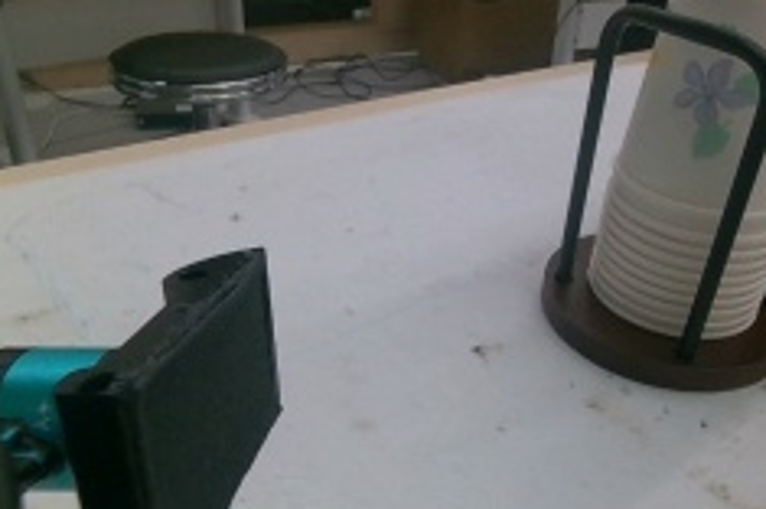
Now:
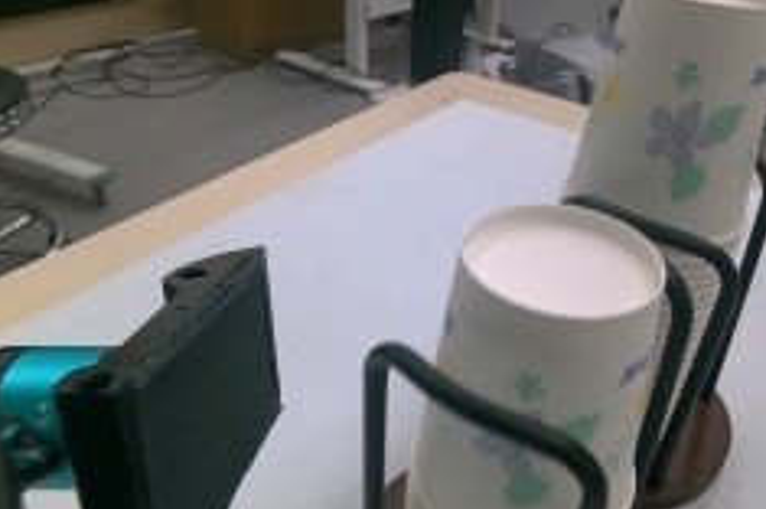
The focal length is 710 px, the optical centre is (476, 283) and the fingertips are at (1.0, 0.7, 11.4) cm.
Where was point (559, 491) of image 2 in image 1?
[736, 137]
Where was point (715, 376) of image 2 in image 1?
out of view
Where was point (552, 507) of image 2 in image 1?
[726, 159]
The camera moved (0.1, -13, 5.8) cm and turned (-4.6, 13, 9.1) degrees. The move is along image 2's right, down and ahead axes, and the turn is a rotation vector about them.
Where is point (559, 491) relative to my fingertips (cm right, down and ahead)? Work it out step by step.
Same point in image 1: (736, 137)
Lens distortion: small
Corrected for the turn = (736, 137) rotated by (4.6, -13, -9.1) degrees = (539, 60)
Shift in y = 60 - 491 = -431 px
Pixels from centre = 60 - 283 = -223 px
Depth = (focal length · move down - pixels from centre · move ahead) / shift = (710 · (-13) - (-223) · 5.8) / (-431) = (-9230 - (-1293.4)) / (-431) = -7936.6 / (-431) = 18.4 cm
Right of the camera = (x - centre x) · depth / focal length = (559 - 476) · 18.4 / 710 = 2.2 cm
Down from the camera = (y - centre y) · depth / focal length = (491 - 283) · 18.4 / 710 = 5.4 cm
From the fingertips = (right, down, depth) - fingertips = (2.2, 5.4, 18.4) - (1.0, 0.7, 11.4) = (1.2, 4.7, 7.0) cm
Is that point where the fingertips would close? no
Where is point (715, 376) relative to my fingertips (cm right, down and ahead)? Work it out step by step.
Same point in image 1: out of view, so can't triangulate
Estimated depth ≈ 33.3 cm
Right of the camera = (x - centre x) · depth / focal length = (715 - 476) · 33.3 / 710 = 11.2 cm
Down from the camera = (y - centre y) · depth / focal length = (376 - 283) · 33.3 / 710 = 4.4 cm
From the fingertips = (right, down, depth) - fingertips = (11.2, 4.4, 33.3) - (1.0, 0.7, 11.4) = (10.2, 3.7, 21.9) cm
Is that point where the fingertips would close? no
